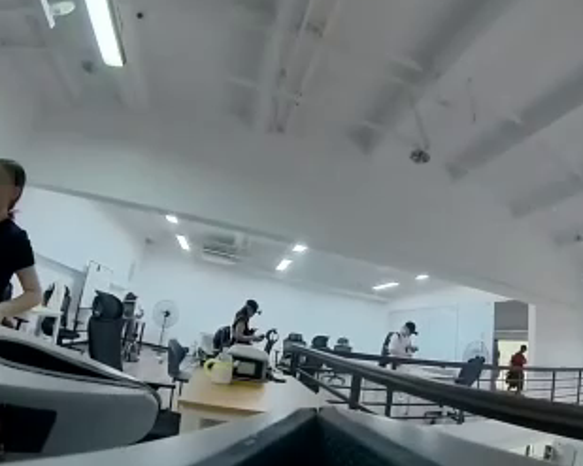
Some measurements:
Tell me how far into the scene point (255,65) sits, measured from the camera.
248 centimetres from the camera.
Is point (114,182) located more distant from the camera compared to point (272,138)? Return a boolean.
False
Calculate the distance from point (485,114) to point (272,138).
Looks like 232 centimetres.
